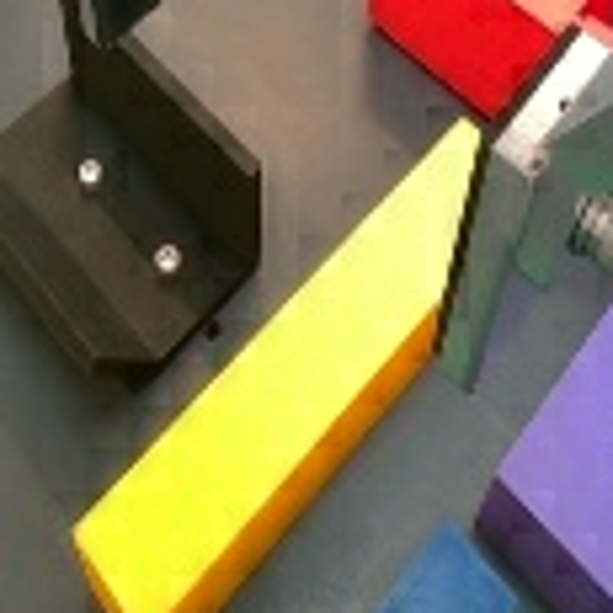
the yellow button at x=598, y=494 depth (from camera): Not found.
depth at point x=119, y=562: 25.6cm.
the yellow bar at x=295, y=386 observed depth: 28.7cm.
